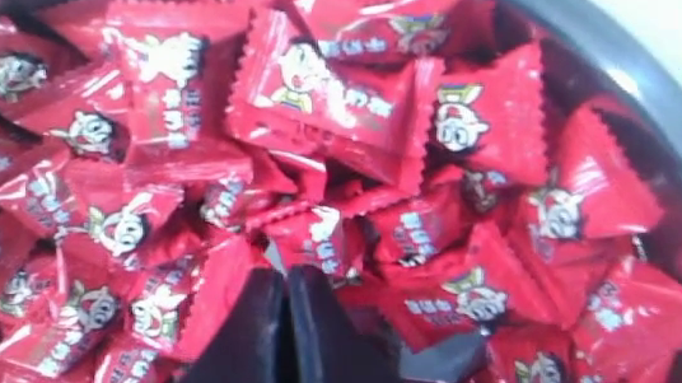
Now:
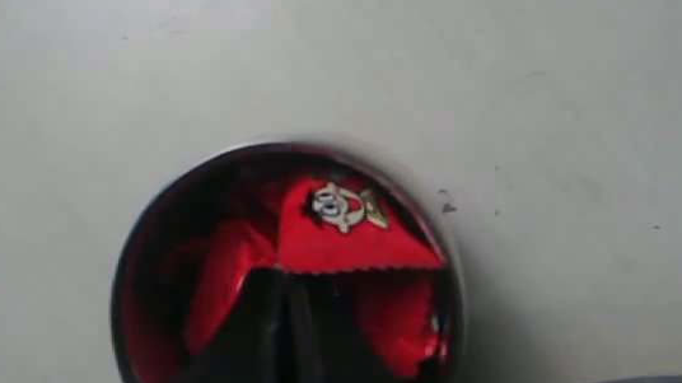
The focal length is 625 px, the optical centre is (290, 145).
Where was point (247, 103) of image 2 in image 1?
out of view
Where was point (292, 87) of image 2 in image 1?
out of view
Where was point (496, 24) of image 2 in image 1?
out of view
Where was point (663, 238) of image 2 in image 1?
out of view
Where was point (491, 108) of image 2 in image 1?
out of view
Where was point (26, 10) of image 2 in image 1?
out of view
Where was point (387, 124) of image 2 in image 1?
out of view
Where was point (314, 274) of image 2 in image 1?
on the gripper
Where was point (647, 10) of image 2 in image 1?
out of view
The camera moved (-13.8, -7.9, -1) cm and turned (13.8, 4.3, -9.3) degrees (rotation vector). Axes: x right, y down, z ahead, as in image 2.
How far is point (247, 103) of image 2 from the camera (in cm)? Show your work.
Match in image 1: out of view, so can't triangulate
Estimated depth ≈ 20.4 cm
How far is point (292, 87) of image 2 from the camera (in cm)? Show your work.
Match in image 1: out of view, so can't triangulate
Estimated depth ≈ 20.2 cm
